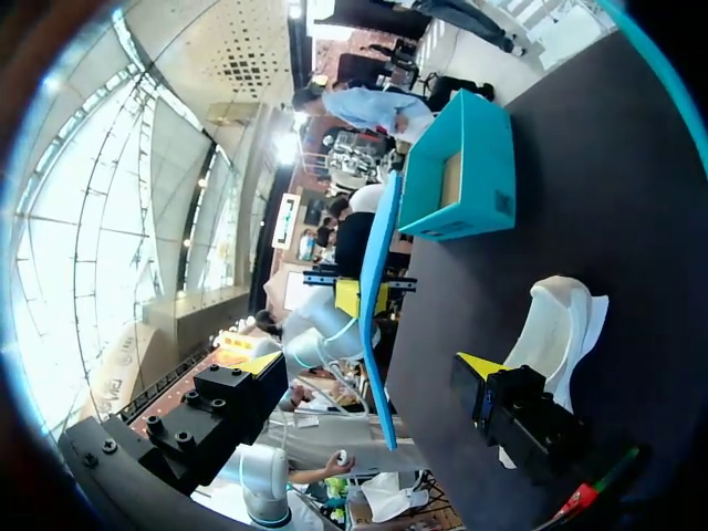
- which nearer the spot at pixel (x=382, y=259) or the spot at pixel (x=230, y=207): The spot at pixel (x=382, y=259)
- the spot at pixel (x=178, y=195) range from camera: 3.89 metres
- farther from camera (the spot at pixel (x=174, y=257) vs the spot at pixel (x=287, y=269)): The spot at pixel (x=287, y=269)
- the spot at pixel (x=352, y=157) range from camera: 4.44 metres
- the spot at pixel (x=221, y=110) depth: 4.25 metres
